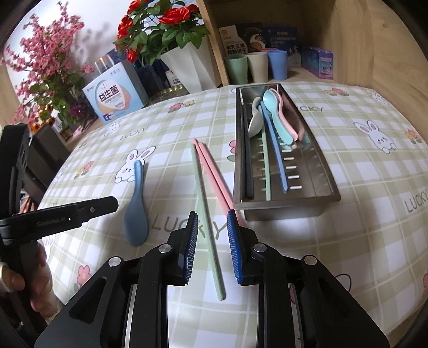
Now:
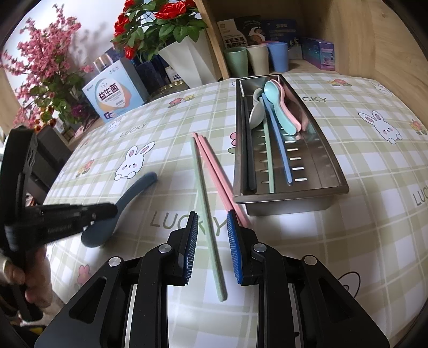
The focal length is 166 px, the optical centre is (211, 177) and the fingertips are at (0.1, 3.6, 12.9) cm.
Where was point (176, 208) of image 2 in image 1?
[177, 213]
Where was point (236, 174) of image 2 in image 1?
[236, 182]
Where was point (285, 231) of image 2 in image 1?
[280, 236]
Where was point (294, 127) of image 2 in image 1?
[290, 137]
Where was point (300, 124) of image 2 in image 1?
[296, 134]
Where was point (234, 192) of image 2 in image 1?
[233, 199]
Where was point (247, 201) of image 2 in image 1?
[245, 208]
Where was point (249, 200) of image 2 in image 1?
[248, 207]
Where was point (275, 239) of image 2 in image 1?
[271, 243]
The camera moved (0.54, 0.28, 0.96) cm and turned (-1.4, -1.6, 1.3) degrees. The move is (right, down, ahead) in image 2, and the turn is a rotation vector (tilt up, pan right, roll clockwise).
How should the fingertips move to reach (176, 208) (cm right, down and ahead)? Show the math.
In image 1: (177, 213)
Lens distortion: small
Corrected for the turn = (177, 213) rotated by (1.4, 1.6, -1.3) degrees = (183, 209)
Disparity in x = 183 − 176 = 7 px, too small to triangulate
Depth by eye ≈ 18.7 cm
Right of the camera = (x − centre x) × depth / focal length = (176 − 211) × 18.7 / 166 = -3.9 cm
Down from the camera = (y − centre y) × depth / focal length = (208 − 177) × 18.7 / 166 = 3.5 cm
Offset = (right, down, depth) − fingertips = (-3.9, 3.5, 18.7) − (0.1, 3.6, 12.9) = (-4.0, -0.1, 5.8) cm
Would closing now pinch that exact spot? no
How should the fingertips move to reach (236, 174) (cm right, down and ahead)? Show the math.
In image 1: (236, 182)
Lens distortion: small
Corrected for the turn = (236, 182) rotated by (1.4, 1.6, -1.3) degrees = (241, 177)
Disparity in x = 241 − 236 = 5 px, too small to triangulate
Depth by eye ≈ 14.1 cm
Right of the camera = (x − centre x) × depth / focal length = (236 − 211) × 14.1 / 166 = 2.1 cm
Down from the camera = (y − centre y) × depth / focal length = (174 − 177) × 14.1 / 166 = -0.3 cm
Offset = (right, down, depth) − fingertips = (2.1, -0.3, 14.1) − (0.1, 3.6, 12.9) = (2.0, -3.9, 1.2) cm
Would closing now pinch that exact spot? no
